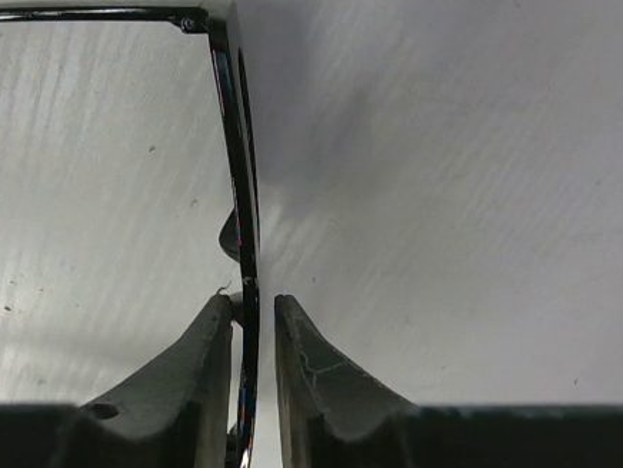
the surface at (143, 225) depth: 17.2 centimeters.
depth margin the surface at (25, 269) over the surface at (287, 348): 7.1 centimeters.
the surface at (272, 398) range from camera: 21.0 centimeters.
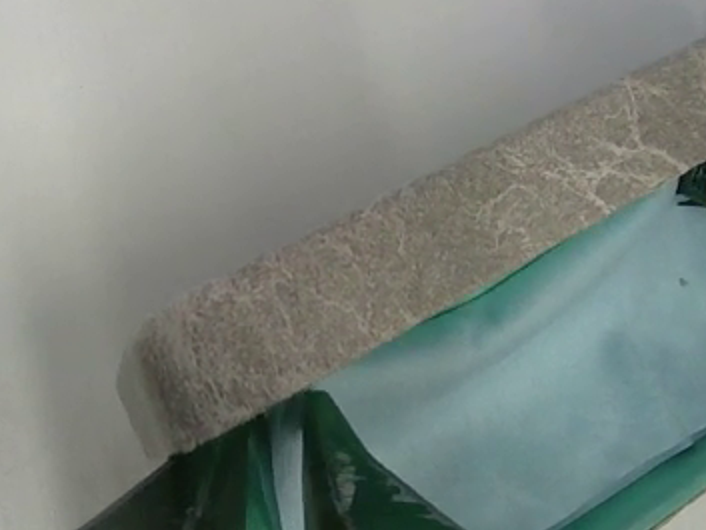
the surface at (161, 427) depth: 9.1 centimeters.
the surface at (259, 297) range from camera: 9.3 centimeters.
